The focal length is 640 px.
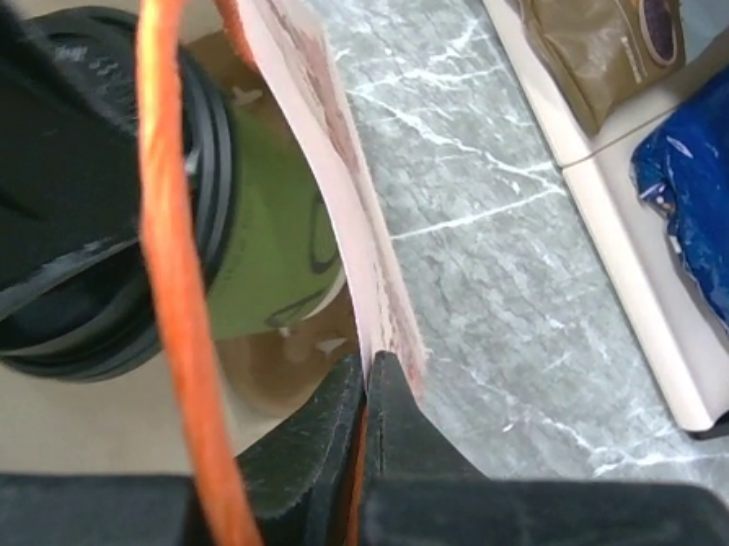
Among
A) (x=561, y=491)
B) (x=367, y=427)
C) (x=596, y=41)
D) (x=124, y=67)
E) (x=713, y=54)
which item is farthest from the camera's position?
(x=713, y=54)

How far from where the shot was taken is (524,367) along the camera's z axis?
1.537 feet

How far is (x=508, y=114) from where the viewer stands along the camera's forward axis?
46.5 centimetres

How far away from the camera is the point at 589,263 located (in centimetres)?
48.2

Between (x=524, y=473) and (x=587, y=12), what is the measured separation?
32.5 centimetres

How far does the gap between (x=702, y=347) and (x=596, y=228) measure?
0.413 ft

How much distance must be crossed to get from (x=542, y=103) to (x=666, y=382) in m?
0.233

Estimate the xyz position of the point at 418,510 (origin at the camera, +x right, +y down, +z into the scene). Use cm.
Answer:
(0.3, 1.2, 3.3)

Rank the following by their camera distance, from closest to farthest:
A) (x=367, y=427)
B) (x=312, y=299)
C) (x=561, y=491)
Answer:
(x=561, y=491), (x=367, y=427), (x=312, y=299)

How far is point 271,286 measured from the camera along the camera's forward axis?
18.9cm

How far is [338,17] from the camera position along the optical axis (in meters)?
0.433

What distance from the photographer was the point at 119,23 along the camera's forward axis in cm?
14.8

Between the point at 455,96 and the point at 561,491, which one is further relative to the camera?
the point at 455,96

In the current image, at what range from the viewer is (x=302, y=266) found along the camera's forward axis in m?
0.201

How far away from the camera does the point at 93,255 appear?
0.113 m

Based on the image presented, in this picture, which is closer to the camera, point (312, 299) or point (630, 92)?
point (312, 299)

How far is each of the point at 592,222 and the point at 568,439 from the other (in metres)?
0.165

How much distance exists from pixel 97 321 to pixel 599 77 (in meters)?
0.384

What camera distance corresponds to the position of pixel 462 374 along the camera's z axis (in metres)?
0.456

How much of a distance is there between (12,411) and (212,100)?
320 mm

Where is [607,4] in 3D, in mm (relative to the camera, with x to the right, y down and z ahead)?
(158, -174, 410)

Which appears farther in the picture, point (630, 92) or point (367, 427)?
point (630, 92)

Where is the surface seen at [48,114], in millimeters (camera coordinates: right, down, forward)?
(-52, -26, 107)
